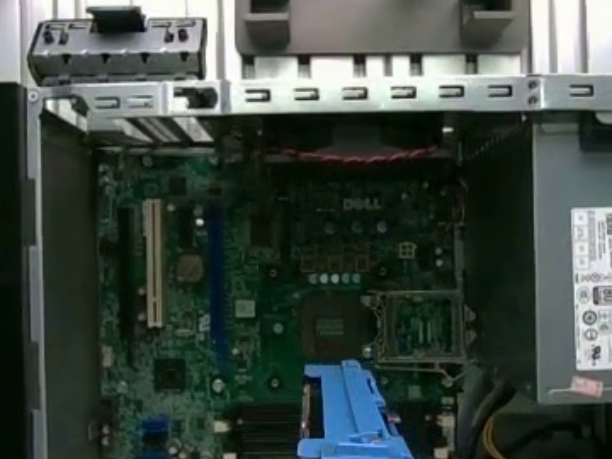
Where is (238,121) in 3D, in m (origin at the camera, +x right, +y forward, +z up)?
(-0.033, 0.336, 0.053)

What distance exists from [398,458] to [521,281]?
0.223m

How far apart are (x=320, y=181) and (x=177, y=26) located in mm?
149

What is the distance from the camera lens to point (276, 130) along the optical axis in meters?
0.326

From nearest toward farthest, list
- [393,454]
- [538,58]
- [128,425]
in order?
[393,454], [128,425], [538,58]

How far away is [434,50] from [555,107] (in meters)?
0.188

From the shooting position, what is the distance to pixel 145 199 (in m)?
0.461

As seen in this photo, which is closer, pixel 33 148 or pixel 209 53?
pixel 33 148

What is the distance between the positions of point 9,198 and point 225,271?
0.175 metres

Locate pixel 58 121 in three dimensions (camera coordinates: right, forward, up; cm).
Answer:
(-13.0, 35.7, 5.6)

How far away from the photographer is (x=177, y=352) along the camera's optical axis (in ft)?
1.498

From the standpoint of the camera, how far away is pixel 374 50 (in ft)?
1.570

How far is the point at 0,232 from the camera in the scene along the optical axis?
306mm

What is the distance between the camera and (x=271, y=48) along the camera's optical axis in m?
0.479

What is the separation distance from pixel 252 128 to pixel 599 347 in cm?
20.4

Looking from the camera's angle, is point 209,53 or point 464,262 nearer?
point 464,262

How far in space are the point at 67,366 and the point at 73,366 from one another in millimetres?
19

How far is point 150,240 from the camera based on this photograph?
1.462 feet

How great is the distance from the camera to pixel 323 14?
0.479 meters

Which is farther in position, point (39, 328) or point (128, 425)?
point (128, 425)

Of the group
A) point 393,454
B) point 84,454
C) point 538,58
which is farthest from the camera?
point 538,58

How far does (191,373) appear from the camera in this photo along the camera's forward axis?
45.6 cm

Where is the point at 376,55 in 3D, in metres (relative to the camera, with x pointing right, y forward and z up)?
(0.050, 0.483, 0.124)
